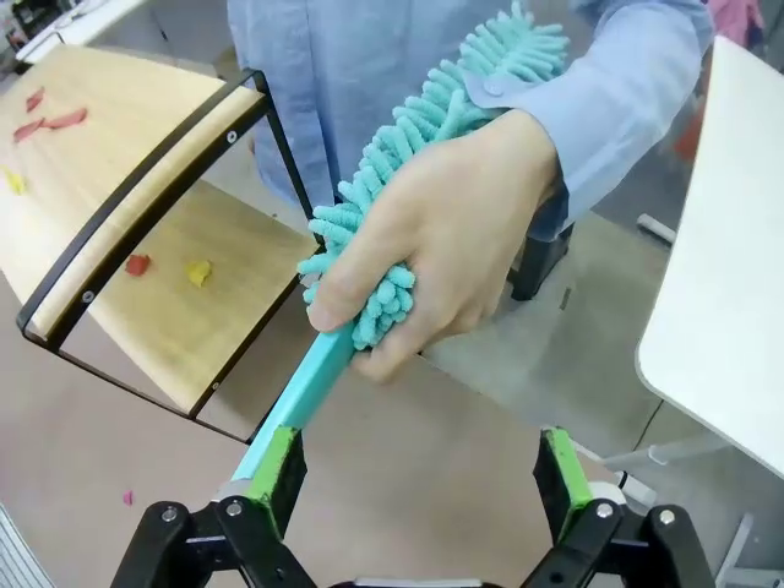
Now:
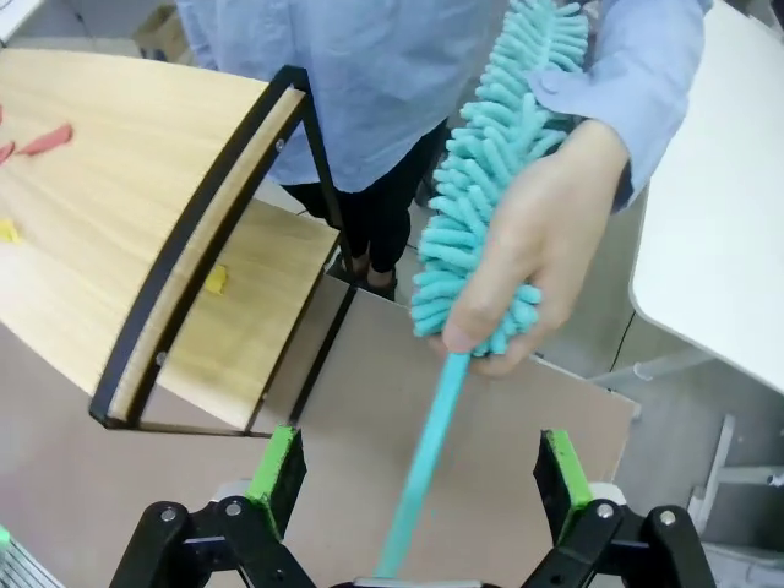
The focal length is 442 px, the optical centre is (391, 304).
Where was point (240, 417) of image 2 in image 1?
[186, 398]
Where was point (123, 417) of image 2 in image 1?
[43, 336]
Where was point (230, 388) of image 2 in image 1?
[187, 374]
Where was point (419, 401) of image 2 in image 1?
[386, 434]
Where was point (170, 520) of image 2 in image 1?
on the gripper
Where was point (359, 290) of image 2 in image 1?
hidden
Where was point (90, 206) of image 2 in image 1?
[79, 172]
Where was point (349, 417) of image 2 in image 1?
[314, 437]
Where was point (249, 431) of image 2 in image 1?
[194, 417]
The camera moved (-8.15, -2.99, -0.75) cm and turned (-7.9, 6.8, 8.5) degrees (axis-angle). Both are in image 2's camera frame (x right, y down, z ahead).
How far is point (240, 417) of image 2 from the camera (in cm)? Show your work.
In image 1: (186, 398)
Lens distortion: too large to triangulate
Estimated depth ~ 35.2 cm
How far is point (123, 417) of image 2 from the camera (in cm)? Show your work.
In image 1: (43, 336)
Lens distortion: too large to triangulate
Estimated depth ~ 17.3 cm
